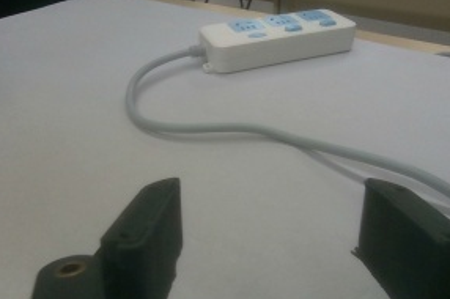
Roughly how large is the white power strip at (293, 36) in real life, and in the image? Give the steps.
Actual span ≈ 16.6 cm
Endpoints: (205, 50), (354, 27)
Span in the image = √((354 − 205)² + (50 − 27)²) = 151 px
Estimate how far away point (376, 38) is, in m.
0.484
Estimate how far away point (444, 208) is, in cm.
20.9
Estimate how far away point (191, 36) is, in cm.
43.8
